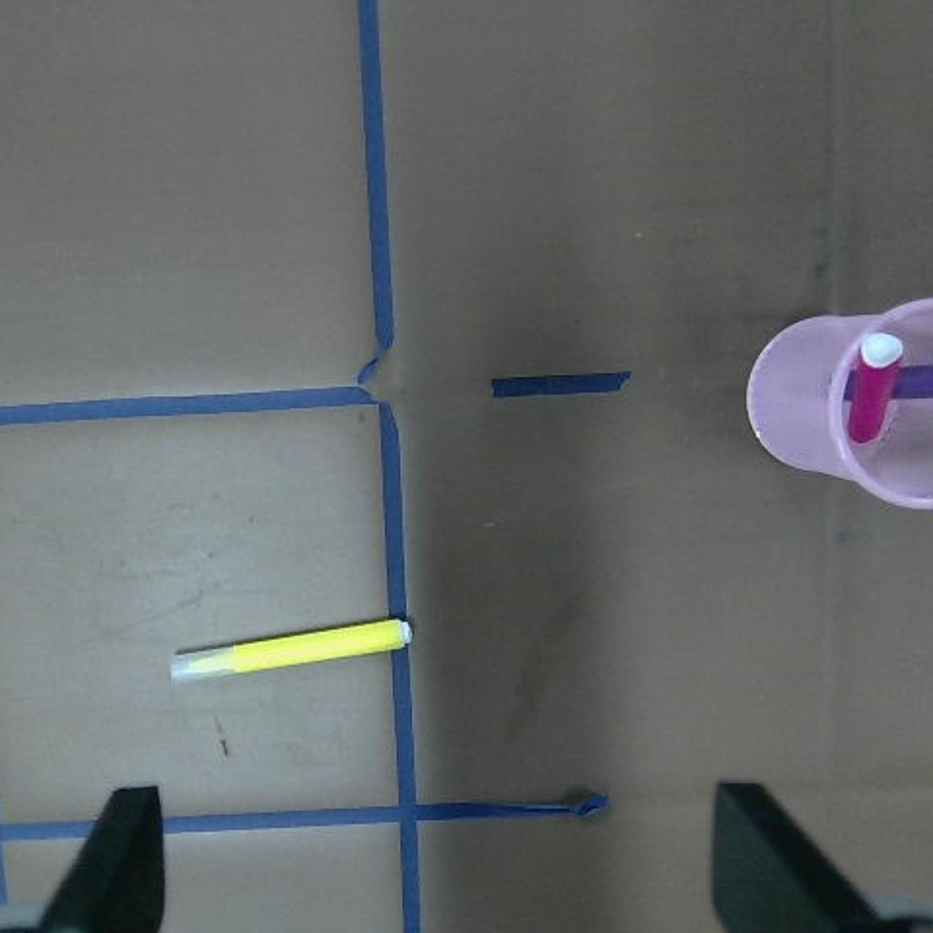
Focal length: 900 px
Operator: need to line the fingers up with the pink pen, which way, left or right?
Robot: Aligning the TCP with the pink pen requires a shift to the right.
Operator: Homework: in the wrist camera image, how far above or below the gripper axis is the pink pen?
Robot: To bring the jaws onto the pink pen vertically in the wrist view, the gripper should travel 8.5cm up.
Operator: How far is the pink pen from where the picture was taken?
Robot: Judging by eye, the pink pen is 36.6cm from the camera.
